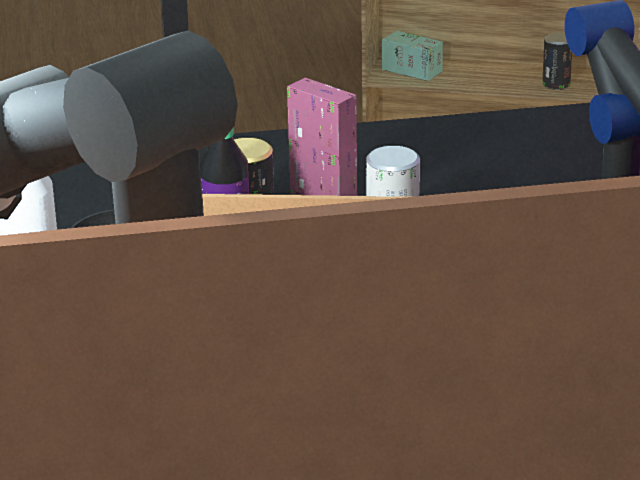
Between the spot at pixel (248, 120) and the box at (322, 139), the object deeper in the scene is the spot at pixel (248, 120).
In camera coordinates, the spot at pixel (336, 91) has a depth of 2.51m.
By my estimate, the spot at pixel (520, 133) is 2.80m from the camera.
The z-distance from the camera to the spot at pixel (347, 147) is 2.52m.
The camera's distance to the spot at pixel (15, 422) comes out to 1.60m.
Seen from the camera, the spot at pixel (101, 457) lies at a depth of 1.63m.
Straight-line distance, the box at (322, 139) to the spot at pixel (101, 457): 0.98m.
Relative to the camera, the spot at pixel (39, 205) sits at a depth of 2.15m.
